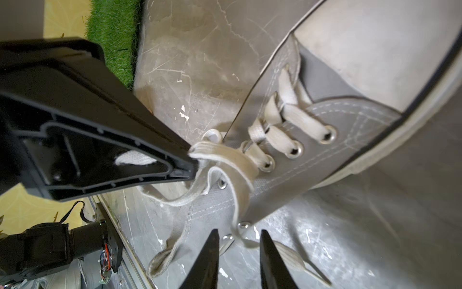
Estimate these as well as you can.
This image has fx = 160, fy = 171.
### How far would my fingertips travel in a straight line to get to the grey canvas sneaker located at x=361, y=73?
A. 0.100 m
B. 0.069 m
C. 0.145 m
A

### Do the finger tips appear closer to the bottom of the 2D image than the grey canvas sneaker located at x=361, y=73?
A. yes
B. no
A

